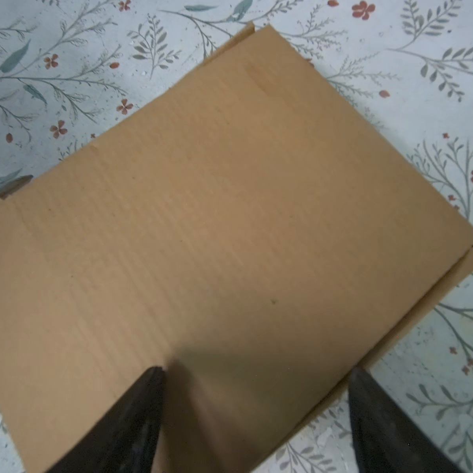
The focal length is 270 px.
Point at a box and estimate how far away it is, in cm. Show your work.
Location: (211, 229)
Endpoints: (76, 153), (309, 416)
Span in the image = √((309 − 76)² + (416 − 153)²) = 351 px
True span ≈ 14.4 cm
Depth = focal length × true span ÷ span in the image = 270 × 14.4 ÷ 351 = 11.1 cm
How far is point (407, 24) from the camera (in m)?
0.194
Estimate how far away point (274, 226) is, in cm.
11.3
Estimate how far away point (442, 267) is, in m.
0.108
